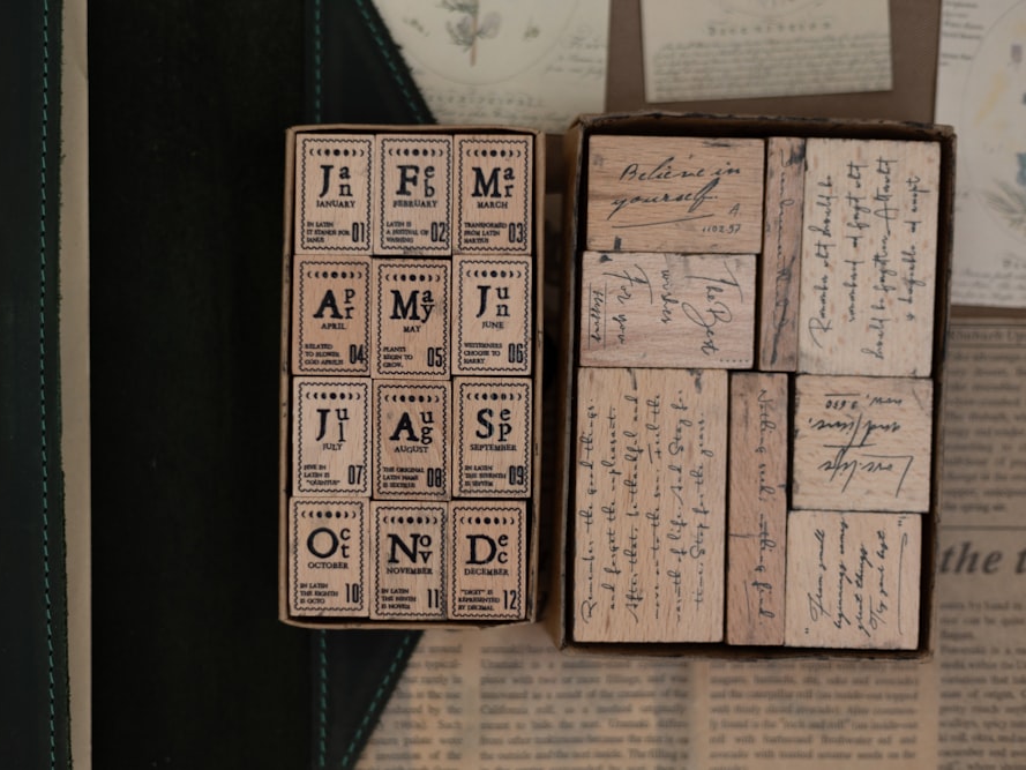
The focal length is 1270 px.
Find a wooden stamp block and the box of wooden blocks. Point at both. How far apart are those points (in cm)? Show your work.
Wooden stamp block: at (650, 505), depth: about 32.4 cm
Box of wooden blocks: at (750, 387), depth: about 32.3 cm
Difference in the image plane: about 3.9 cm
Depth difference = 32.4 - 32.3 = 0.1 cm
Total distance = sqrt(difference in the image plane^2 + depth difference^2) = sqrt(3.9^2 + 0.1^2) = 3.9 cm
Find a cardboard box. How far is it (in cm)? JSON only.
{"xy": [585, 418], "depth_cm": 32.3}
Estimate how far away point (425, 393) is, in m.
0.32
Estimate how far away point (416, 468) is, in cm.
32.4
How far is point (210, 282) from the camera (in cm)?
35.3
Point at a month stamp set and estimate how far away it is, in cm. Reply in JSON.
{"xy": [413, 376], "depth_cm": 32.3}
